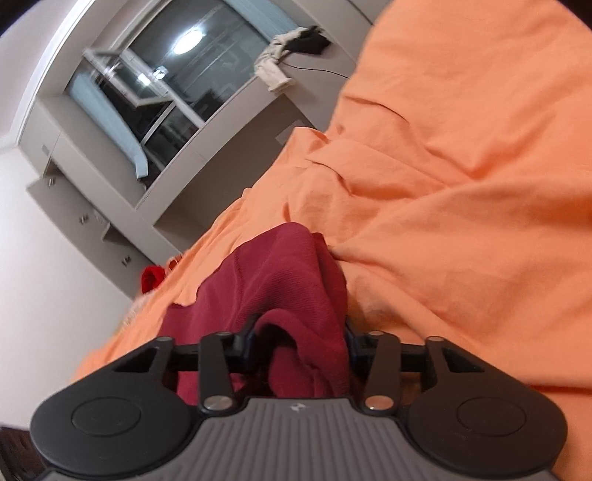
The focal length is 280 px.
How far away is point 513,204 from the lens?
0.330 ft

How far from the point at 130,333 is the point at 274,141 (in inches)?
74.98

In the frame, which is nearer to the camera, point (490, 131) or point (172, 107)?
point (490, 131)

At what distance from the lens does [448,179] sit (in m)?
0.186

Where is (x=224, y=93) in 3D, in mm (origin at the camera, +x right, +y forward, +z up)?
(-679, 2092, 1516)

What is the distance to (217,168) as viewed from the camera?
7.193ft

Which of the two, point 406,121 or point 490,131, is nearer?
point 490,131

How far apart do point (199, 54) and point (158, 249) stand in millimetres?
1824

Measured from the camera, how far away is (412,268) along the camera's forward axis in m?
0.146

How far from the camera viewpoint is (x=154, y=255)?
79.91 inches

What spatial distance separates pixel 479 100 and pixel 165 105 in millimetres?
2618

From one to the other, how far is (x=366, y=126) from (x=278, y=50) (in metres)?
1.582

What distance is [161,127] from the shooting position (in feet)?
7.103

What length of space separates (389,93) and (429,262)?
211mm

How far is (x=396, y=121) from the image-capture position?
9.06 inches

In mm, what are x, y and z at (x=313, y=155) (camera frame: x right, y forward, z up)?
(18, 323, 130)

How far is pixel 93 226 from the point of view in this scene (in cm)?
193.0

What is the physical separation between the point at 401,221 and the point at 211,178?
7.632 feet

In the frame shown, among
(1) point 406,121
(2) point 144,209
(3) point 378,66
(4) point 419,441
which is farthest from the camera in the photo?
(2) point 144,209

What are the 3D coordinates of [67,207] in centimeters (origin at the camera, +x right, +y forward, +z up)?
(-206.0, 175.1, 47.1)

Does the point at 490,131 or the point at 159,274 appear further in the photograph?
the point at 159,274

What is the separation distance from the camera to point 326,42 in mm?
1244

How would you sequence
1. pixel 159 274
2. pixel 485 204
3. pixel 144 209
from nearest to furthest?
pixel 485 204 < pixel 159 274 < pixel 144 209
